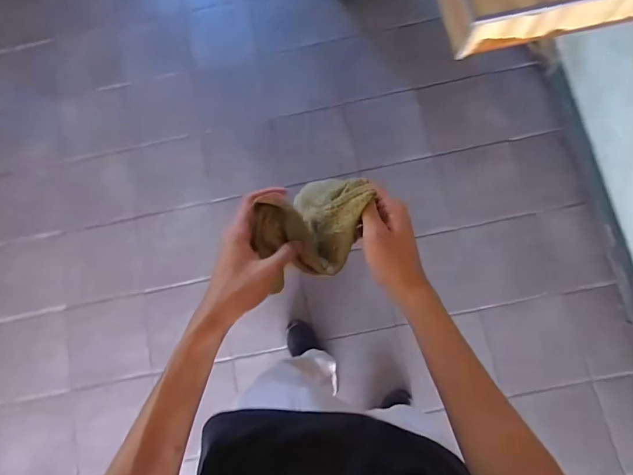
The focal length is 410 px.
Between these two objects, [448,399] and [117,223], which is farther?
[117,223]

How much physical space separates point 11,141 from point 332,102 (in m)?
1.302

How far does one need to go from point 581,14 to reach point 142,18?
160.7 centimetres

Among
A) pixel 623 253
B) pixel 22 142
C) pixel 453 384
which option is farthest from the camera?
pixel 22 142

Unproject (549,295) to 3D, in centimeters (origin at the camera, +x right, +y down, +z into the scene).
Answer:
(80.1, 20.0, 141.9)

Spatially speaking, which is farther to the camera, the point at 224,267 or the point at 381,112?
the point at 381,112

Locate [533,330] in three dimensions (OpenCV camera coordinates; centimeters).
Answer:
(74.9, 32.1, 142.7)

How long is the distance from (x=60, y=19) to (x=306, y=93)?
1115 mm

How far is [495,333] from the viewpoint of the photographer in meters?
1.440

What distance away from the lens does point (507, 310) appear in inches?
56.92

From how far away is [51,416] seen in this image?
1412 mm

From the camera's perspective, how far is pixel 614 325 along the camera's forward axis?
1.379 m

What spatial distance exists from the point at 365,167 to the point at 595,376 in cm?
104.9

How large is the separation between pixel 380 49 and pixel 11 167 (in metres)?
1.533

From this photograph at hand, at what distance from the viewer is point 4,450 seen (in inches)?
53.51

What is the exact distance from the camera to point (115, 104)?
1600mm

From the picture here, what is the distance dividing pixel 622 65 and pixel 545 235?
21.96 inches

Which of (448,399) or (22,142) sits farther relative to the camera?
(22,142)

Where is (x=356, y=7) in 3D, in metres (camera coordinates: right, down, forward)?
(0.157, -0.903, 1.586)

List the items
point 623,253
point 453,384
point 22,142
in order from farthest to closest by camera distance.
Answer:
point 22,142, point 623,253, point 453,384

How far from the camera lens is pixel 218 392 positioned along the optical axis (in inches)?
56.02

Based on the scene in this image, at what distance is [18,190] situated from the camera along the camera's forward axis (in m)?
1.547

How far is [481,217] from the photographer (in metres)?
1.476
